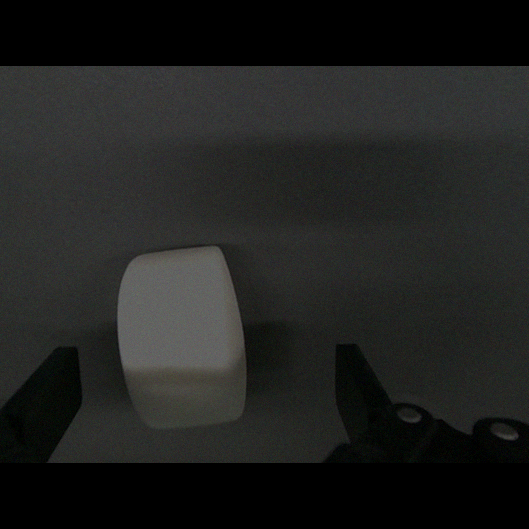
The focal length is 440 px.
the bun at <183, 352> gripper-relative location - left by 0.6 centimeters, up by 2.1 centimeters and back by 2.8 centimeters
